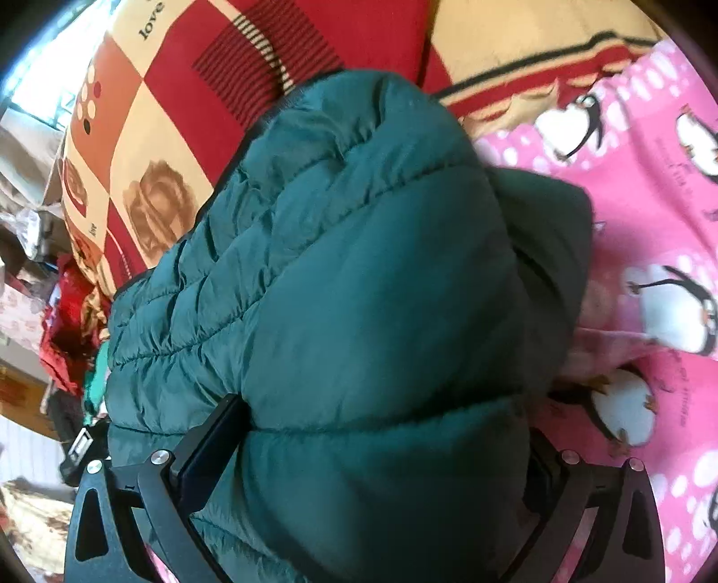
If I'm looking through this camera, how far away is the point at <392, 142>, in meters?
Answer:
0.064 m
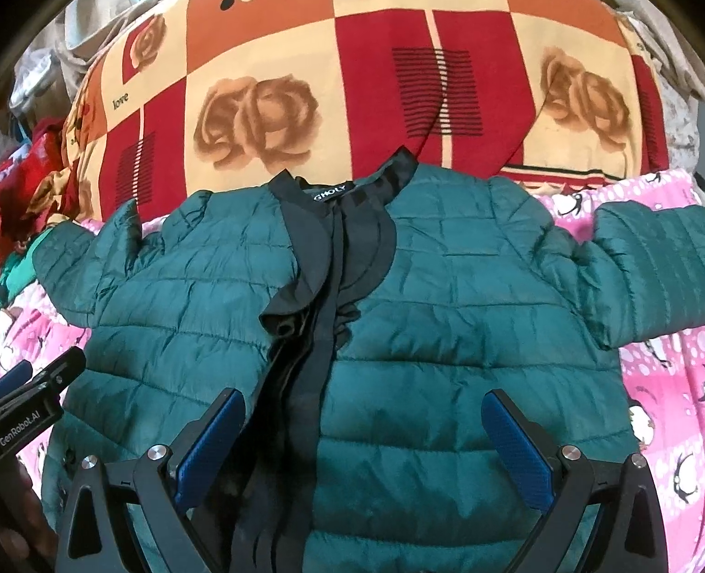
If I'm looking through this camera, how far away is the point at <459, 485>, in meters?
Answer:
0.100 m
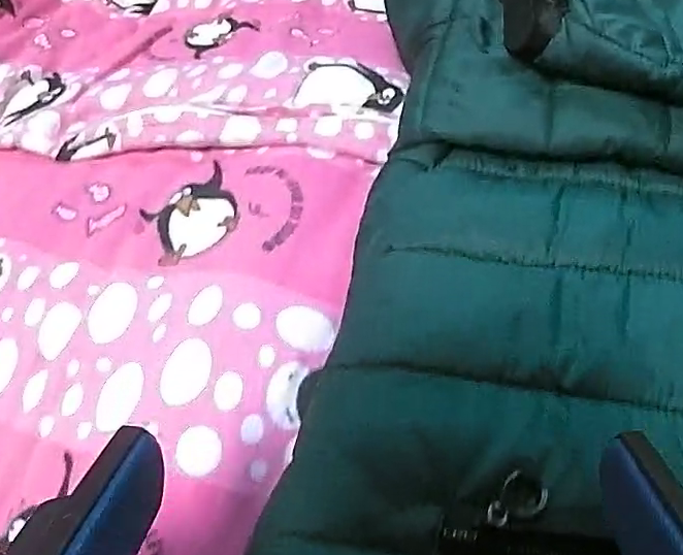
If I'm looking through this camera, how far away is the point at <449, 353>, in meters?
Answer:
0.175 m
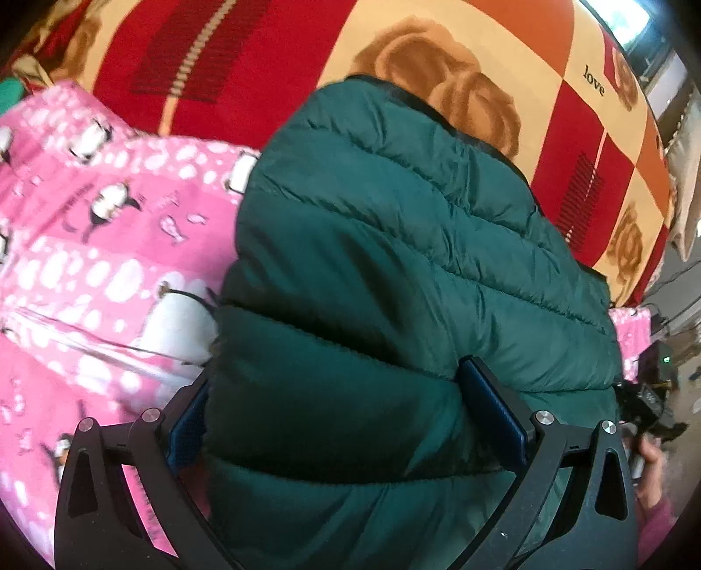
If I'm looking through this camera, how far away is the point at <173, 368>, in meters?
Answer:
0.096 m
